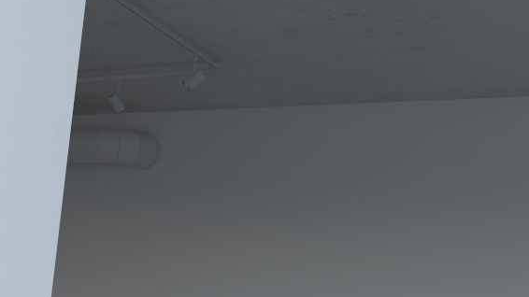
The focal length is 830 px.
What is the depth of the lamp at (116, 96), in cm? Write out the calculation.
Endpoints: (117, 80), (121, 112)
Real span: about 24.4 cm
Span in the image = sqrt((121 - 117)^2 + (112 - 80)^2) = 32 px
Depth = focal length * real span / span in the image = 830 * 24.4 / 32 = 632.9 cm
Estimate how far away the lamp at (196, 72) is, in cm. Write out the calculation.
Endpoints: (198, 55), (183, 87)
Real span: about 23.4 cm
Span in the image = sqrt((198 - 183)^2 + (87 - 55)^2) = 35 px
Depth = focal length * real span / span in the image = 830 * 23.4 / 35 = 554.9 cm
